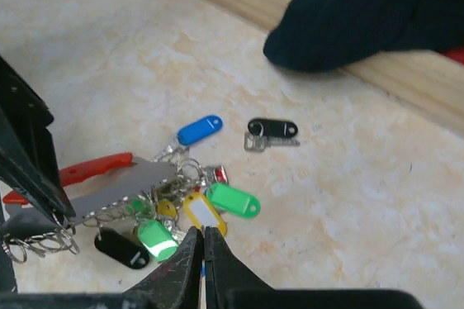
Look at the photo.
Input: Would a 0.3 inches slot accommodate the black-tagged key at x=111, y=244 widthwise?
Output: No.
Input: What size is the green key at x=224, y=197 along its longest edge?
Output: Approximately 1.9 inches.
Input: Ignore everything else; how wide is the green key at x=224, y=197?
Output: Approximately 0.9 inches.
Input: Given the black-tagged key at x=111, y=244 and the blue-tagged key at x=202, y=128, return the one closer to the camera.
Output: The black-tagged key.
